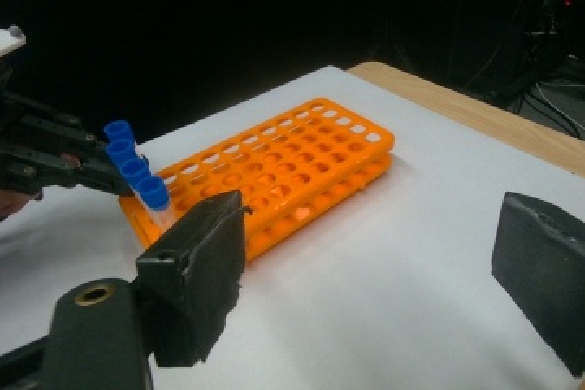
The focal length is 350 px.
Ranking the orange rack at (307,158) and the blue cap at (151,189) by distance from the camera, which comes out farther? orange rack
